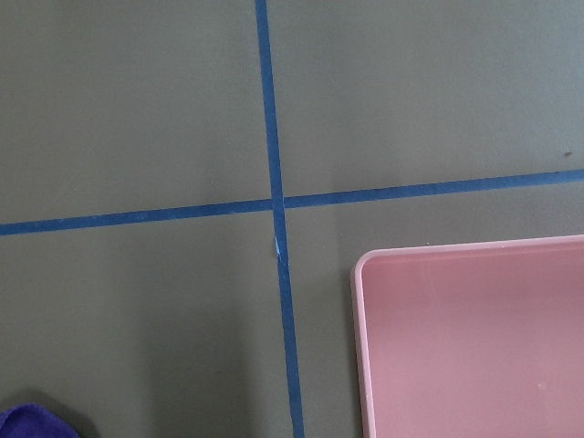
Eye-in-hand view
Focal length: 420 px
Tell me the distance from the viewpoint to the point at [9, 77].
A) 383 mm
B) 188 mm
A
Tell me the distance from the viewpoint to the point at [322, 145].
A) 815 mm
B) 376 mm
B
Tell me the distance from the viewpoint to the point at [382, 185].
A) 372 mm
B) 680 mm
A
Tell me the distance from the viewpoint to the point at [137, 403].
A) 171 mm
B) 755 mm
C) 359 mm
C
